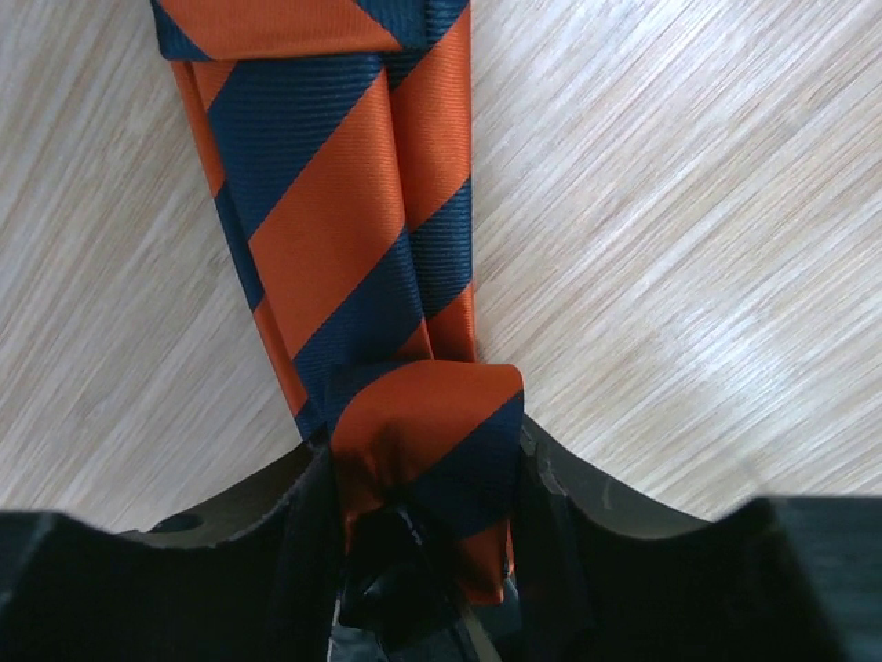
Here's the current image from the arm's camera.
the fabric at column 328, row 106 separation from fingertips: 8 centimetres
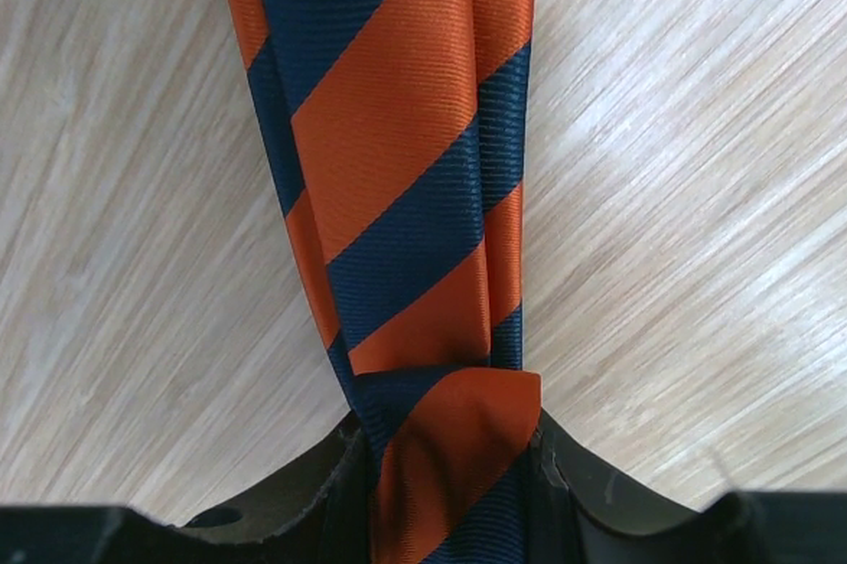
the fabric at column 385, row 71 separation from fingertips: 8 centimetres
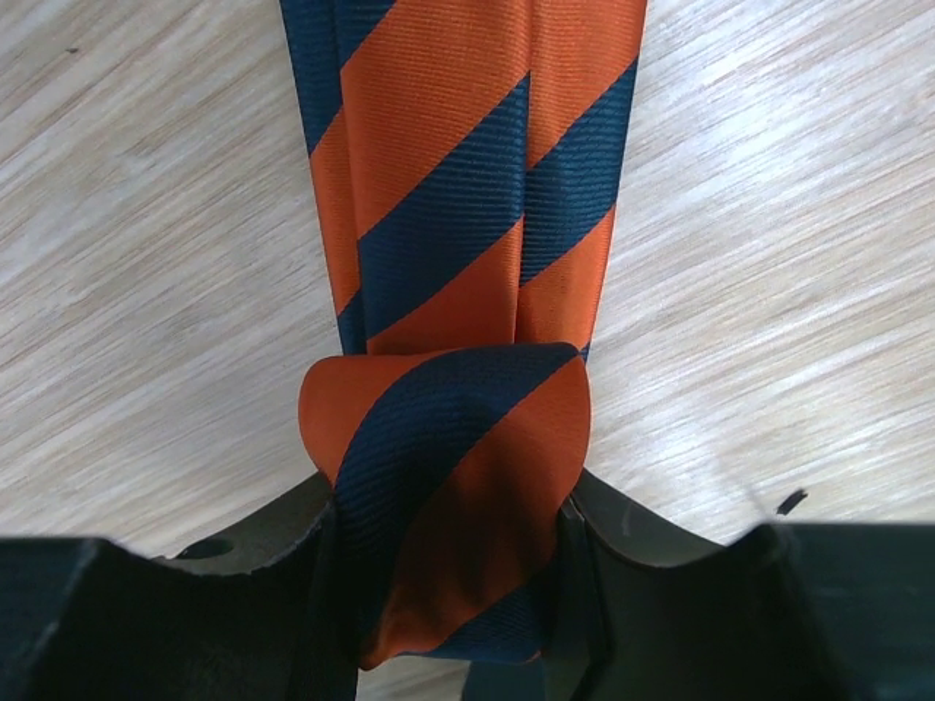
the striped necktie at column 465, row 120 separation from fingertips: 8 centimetres
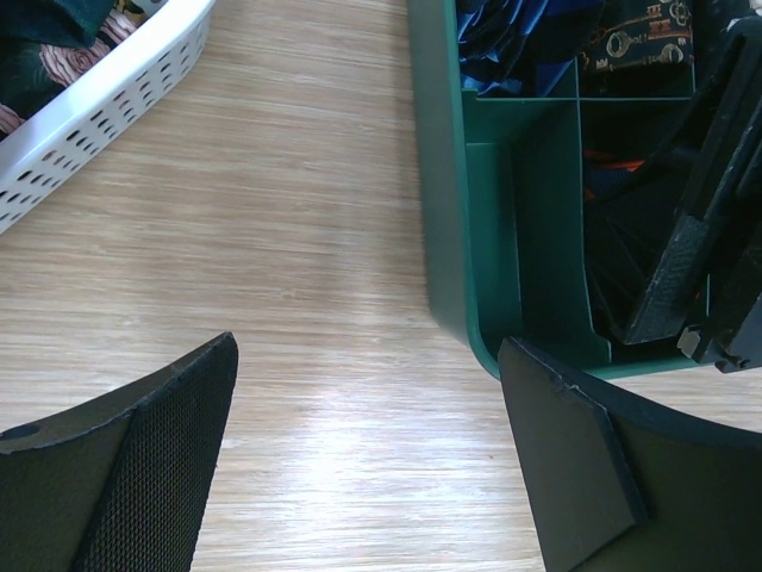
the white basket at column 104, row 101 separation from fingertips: 12 centimetres
